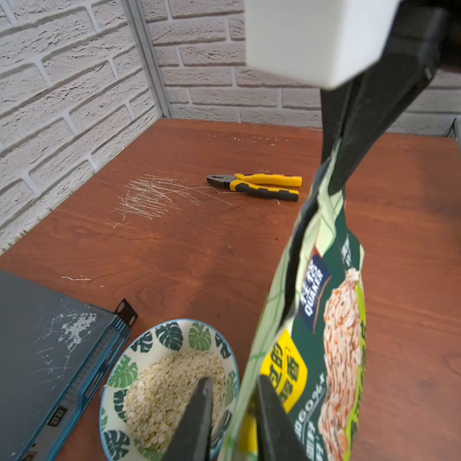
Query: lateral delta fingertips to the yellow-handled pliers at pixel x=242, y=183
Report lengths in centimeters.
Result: right: 1.2 centimeters
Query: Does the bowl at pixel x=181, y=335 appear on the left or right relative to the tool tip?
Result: left
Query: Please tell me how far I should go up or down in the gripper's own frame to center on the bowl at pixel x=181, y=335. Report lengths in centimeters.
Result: down: 12.3 centimeters
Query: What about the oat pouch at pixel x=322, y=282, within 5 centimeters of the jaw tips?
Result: no
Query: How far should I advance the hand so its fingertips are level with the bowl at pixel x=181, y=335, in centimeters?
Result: 14.0 centimeters
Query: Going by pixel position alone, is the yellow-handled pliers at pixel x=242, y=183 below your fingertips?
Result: no
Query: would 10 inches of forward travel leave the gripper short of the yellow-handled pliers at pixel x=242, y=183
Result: yes
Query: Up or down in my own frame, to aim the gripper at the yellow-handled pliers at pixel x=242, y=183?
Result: down
